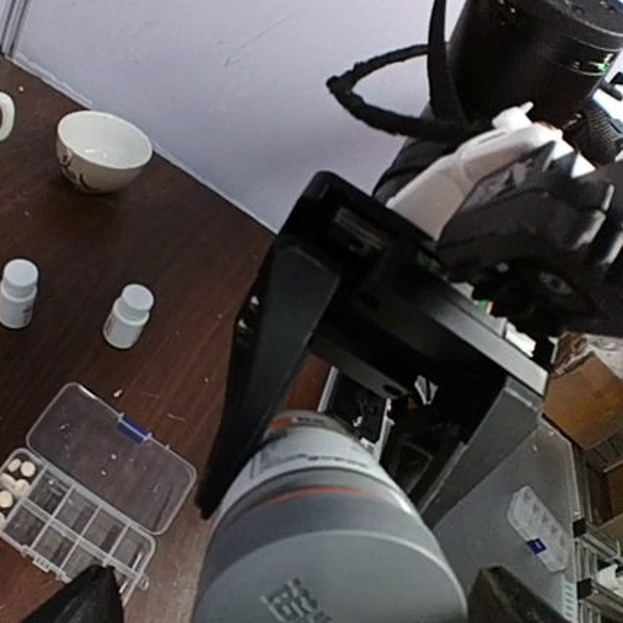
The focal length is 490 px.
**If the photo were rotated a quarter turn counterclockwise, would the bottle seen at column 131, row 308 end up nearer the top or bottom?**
bottom

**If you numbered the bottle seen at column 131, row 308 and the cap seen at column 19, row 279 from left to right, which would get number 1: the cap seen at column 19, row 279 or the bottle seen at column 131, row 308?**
the cap

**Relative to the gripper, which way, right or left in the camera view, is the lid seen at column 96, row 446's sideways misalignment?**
left

